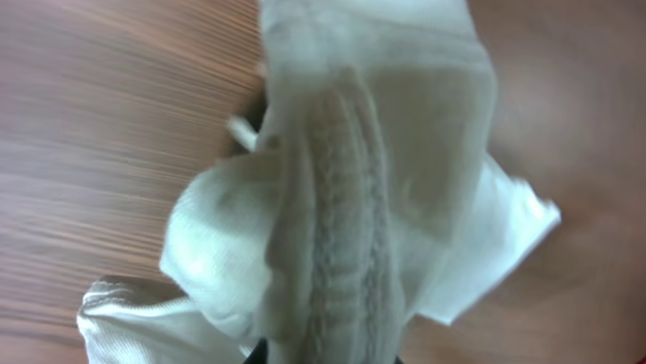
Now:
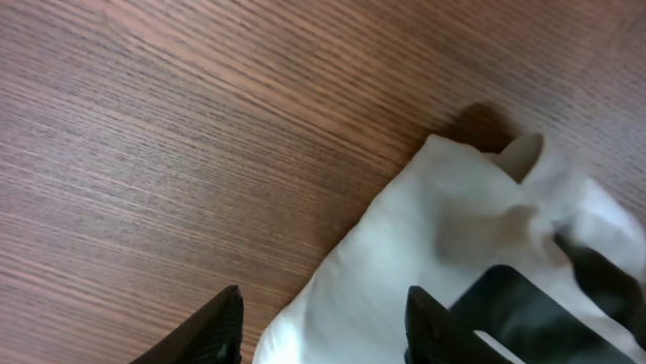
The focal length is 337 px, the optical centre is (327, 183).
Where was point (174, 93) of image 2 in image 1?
[168, 77]
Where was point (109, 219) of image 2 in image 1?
[125, 177]
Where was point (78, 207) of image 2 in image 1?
[101, 170]
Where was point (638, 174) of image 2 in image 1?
[465, 98]
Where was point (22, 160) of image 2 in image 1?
[58, 139]
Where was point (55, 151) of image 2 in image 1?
[83, 129]
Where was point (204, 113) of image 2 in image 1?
[190, 89]
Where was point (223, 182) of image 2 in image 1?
[207, 136]
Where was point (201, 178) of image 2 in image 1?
[191, 135]
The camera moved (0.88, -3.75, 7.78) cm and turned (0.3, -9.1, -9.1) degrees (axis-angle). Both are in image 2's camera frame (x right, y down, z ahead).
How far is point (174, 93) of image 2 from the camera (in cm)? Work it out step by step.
In image 1: (168, 77)
Lens distortion: small
Corrected for the turn = (168, 77) rotated by (-0.3, 9.1, 9.1) degrees = (246, 66)
Shift in x = 246 - 174 = 72 px
Pixels from centre = 246 - 327 = -81 px
Depth = (focal length * move right - pixels from centre * move ahead) / shift = (337 * 0.88 - (-81) * 7.78) / 72 = (296.56 - (-630.18)) / 72 = 926.74 / 72 = 12.9 cm
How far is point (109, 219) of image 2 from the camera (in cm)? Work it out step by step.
In image 1: (125, 177)
Lens distortion: small
Corrected for the turn = (125, 177) rotated by (-0.3, 9.1, 9.1) degrees = (195, 154)
Shift in x = 195 - 109 = 86 px
Pixels from centre = 195 - 327 = -132 px
Depth = (focal length * move right - pixels from centre * move ahead) / shift = (337 * 0.88 - (-132) * 7.78) / 86 = (296.56 - (-1026.96)) / 86 = 1323.52 / 86 = 15.4 cm
